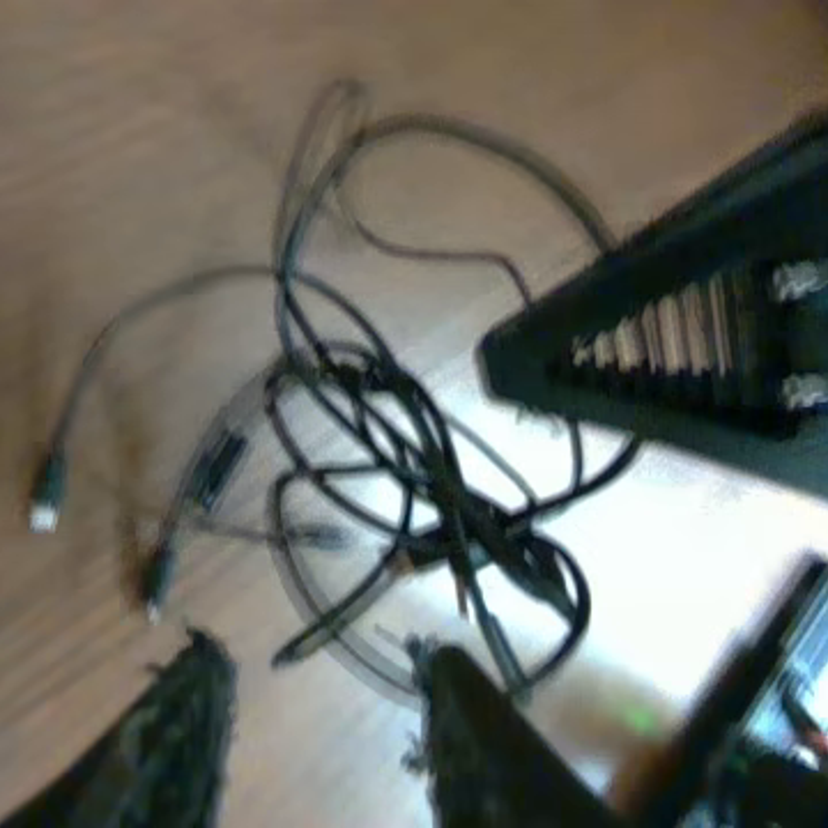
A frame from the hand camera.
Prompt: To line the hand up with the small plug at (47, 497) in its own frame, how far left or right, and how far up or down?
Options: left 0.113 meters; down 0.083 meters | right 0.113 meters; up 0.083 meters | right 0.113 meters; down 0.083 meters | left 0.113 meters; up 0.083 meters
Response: left 0.113 meters; down 0.083 meters

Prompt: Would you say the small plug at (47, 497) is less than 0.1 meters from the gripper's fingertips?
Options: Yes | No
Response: No

